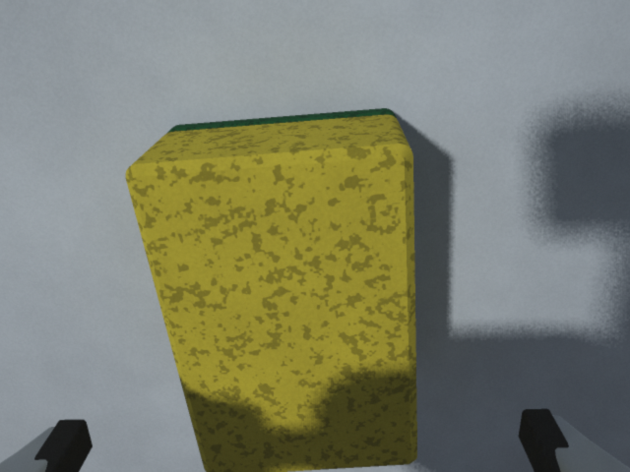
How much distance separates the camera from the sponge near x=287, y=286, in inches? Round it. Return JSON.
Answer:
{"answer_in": 4}
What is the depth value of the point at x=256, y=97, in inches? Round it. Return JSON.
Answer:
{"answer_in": 5}
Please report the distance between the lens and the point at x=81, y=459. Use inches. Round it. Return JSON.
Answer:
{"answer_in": 4}
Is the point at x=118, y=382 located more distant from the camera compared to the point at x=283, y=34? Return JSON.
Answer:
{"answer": true}
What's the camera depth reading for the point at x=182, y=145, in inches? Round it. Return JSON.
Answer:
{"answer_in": 5}
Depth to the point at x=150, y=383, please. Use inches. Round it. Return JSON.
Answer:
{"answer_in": 7}
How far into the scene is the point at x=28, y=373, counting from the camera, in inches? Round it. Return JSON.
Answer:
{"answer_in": 7}
